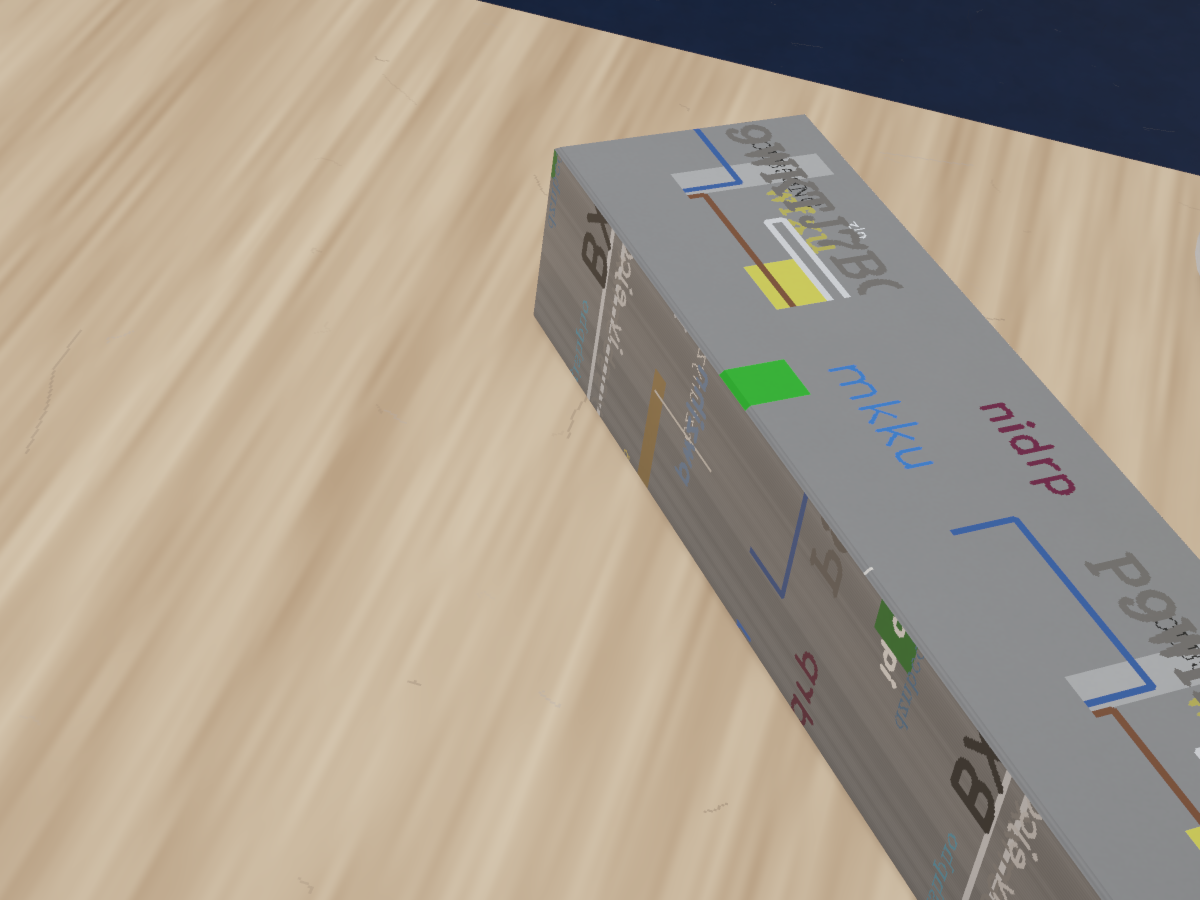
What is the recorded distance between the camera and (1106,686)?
0.297m

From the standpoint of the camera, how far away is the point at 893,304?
359 millimetres

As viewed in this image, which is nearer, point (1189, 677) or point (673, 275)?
point (1189, 677)

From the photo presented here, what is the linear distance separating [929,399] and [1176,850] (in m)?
0.088

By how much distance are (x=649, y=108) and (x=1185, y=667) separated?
0.204m

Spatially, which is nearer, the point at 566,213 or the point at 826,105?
the point at 566,213

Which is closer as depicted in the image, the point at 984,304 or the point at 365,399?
the point at 365,399

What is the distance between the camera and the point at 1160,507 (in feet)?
1.267

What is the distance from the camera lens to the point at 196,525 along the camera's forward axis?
1.161ft

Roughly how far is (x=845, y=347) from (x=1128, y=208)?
135 millimetres

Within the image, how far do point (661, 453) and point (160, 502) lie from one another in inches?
3.15

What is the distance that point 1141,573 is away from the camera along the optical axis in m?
0.316

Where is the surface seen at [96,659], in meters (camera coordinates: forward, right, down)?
(0.329, -0.073, 0.031)

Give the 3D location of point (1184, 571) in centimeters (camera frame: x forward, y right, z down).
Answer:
(31.7, 8.2, 1.7)

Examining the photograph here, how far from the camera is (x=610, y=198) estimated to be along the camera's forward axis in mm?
372

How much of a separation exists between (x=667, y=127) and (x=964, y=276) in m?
0.071

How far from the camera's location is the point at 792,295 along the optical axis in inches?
14.06

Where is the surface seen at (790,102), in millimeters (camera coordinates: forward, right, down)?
(476, 40, -73)

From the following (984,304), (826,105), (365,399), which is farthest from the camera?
(826,105)

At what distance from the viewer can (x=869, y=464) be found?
327 mm

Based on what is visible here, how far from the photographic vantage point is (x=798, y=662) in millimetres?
333

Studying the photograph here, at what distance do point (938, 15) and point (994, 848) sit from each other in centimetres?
188.0

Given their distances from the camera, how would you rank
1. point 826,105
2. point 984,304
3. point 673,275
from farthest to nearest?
point 826,105
point 984,304
point 673,275
